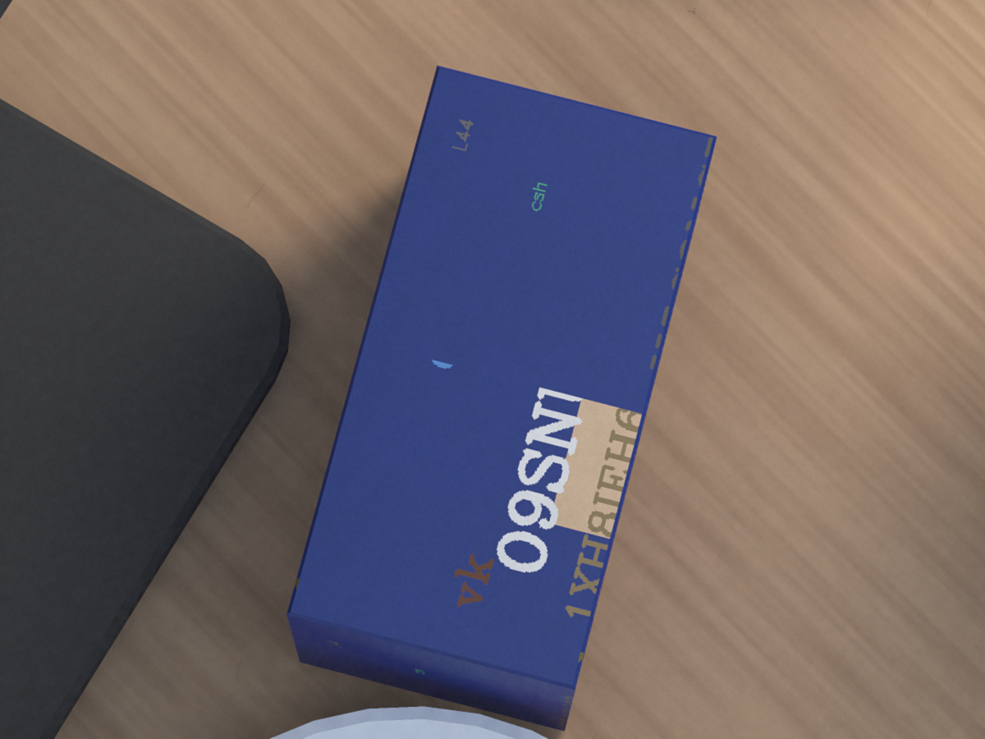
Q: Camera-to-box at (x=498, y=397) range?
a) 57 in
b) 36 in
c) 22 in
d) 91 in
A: b) 36 in
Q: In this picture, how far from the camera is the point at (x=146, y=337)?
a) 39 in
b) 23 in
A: a) 39 in
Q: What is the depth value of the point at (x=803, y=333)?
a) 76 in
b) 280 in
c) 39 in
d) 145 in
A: c) 39 in
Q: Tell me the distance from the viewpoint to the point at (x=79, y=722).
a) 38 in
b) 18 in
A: a) 38 in
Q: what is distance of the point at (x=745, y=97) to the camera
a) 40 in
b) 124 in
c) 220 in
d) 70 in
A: a) 40 in
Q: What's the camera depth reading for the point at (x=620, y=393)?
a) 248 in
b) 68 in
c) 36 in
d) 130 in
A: c) 36 in
